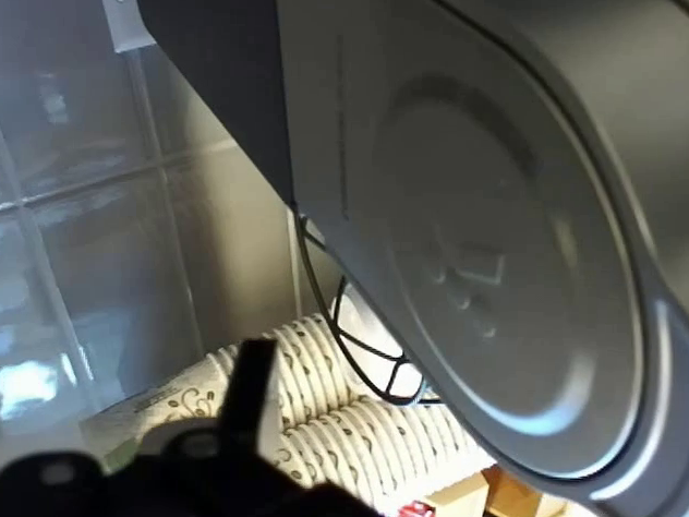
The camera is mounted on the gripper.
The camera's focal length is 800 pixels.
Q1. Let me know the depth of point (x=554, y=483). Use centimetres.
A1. 18.3

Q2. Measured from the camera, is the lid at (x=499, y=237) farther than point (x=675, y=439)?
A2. Yes

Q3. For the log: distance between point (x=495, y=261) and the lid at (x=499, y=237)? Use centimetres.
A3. 0.7

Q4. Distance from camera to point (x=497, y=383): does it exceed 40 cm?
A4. No

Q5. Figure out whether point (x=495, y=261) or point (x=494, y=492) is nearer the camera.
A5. point (x=495, y=261)

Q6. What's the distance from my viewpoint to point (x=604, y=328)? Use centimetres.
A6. 14.8

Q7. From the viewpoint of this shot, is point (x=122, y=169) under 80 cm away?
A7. Yes

